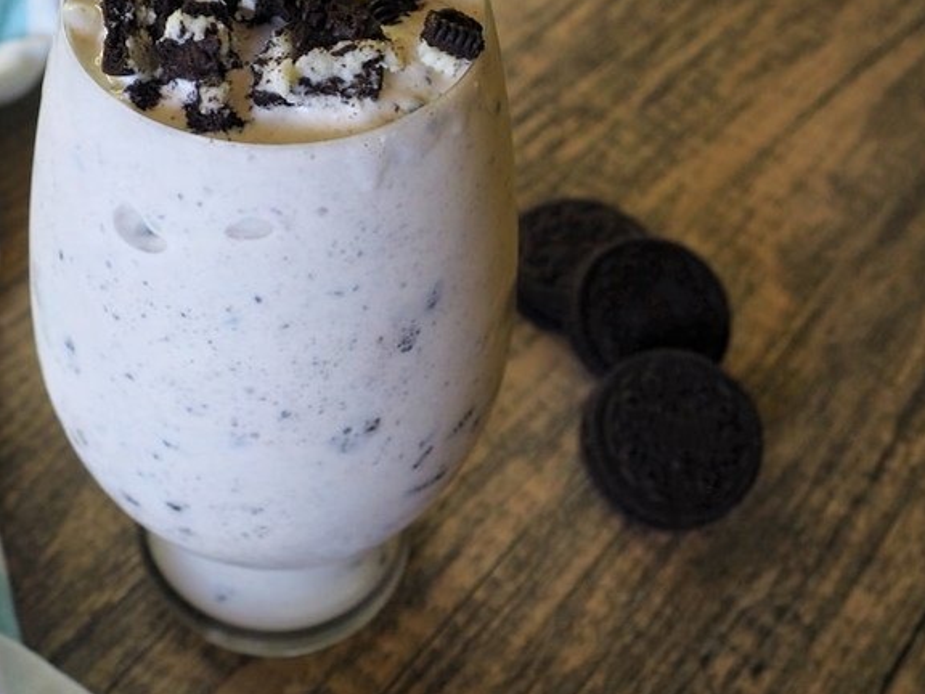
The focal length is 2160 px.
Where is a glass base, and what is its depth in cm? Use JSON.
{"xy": [275, 598], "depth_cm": 47.6}
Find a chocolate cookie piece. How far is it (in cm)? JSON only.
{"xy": [672, 439], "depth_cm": 49.9}
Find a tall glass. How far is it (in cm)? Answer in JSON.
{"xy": [268, 333], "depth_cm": 38.6}
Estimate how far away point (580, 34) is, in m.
0.629
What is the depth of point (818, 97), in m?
0.613
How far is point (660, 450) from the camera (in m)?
0.498
